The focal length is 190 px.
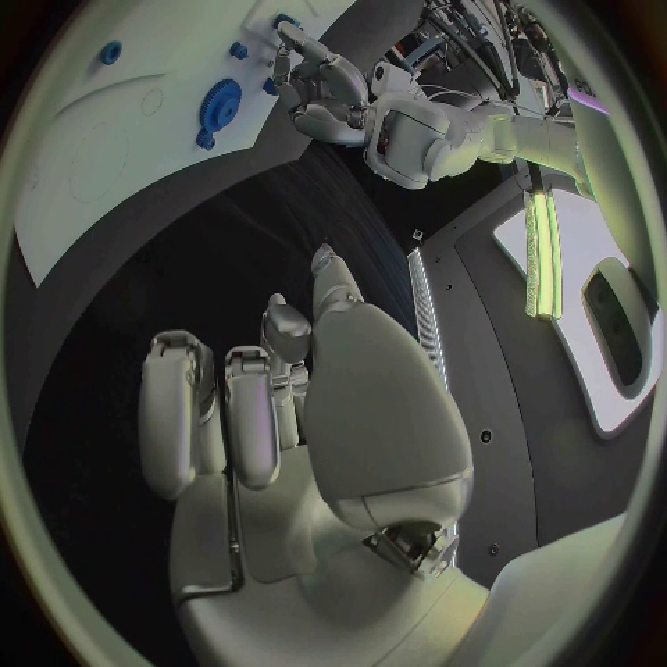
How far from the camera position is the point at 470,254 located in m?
1.793

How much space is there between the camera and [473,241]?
1835 millimetres

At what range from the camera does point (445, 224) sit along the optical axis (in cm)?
240.7

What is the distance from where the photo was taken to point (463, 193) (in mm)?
2047

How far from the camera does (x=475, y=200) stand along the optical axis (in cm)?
206.5

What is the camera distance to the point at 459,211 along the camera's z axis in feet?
7.338

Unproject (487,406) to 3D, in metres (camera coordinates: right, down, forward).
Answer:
(1.183, 0.434, 1.060)

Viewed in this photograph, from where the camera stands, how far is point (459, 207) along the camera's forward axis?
219.3 centimetres

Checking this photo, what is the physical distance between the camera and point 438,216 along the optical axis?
92.34 inches

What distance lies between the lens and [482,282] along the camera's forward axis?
1526 millimetres

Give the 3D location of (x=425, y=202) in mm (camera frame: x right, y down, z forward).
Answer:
(1415, -1526, 2247)
